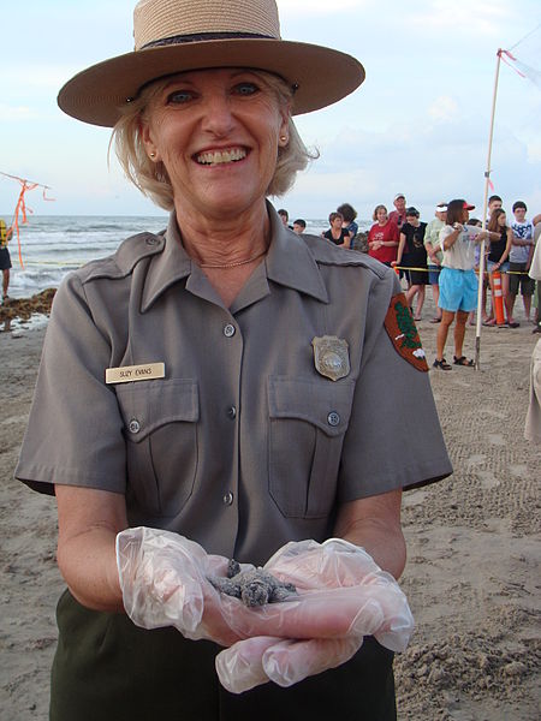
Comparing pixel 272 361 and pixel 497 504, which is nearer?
pixel 272 361

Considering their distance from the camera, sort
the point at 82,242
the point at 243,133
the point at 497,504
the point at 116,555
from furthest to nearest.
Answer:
1. the point at 82,242
2. the point at 497,504
3. the point at 243,133
4. the point at 116,555

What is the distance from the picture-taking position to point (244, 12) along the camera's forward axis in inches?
73.3

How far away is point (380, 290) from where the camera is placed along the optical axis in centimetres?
195

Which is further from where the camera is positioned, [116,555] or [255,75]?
[255,75]

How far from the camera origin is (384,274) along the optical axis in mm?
1998

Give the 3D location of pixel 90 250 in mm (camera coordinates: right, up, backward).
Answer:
(-7405, 4532, -32594)

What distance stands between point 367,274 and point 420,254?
10237mm

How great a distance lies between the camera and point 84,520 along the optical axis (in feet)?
5.60

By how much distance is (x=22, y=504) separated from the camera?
475 centimetres

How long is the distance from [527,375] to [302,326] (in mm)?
6689

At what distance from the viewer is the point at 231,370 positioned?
182 centimetres

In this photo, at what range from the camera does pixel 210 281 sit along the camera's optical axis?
6.42 feet

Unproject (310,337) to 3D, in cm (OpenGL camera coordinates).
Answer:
(9, 6, -186)

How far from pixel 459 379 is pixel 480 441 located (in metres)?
2.14

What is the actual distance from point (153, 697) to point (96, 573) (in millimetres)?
327

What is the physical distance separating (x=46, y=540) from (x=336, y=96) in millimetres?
2984

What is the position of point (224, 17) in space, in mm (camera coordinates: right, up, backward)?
(-108, 797, -1838)

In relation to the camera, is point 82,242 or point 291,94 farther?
point 82,242

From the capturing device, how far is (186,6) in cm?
184

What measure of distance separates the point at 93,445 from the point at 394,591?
2.34 ft

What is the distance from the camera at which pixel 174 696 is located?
1.69 meters

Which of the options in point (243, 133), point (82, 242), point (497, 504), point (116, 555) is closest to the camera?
point (116, 555)
